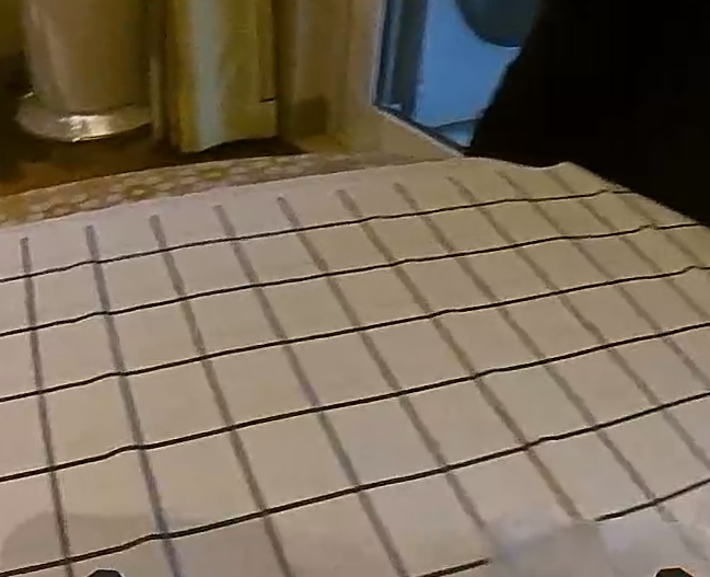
What's the depth to the surface at (179, 477)?

12.3 inches

Compare the surface at (698, 153) with the surface at (706, 491): which one is closer to the camera?

the surface at (706, 491)

When you look at this photo, can you tell me which of the two, the surface at (643, 176) or the surface at (70, 159), is positioned farther away from the camera that took it?

the surface at (70, 159)

In this picture, how far from the camera is the surface at (339, 147)?

64.1 inches

What is the depth value of the surface at (158, 41)?

60.1 inches

Please determine how far apart the surface at (70, 159) and the surface at (706, 491) are.

58.8 inches

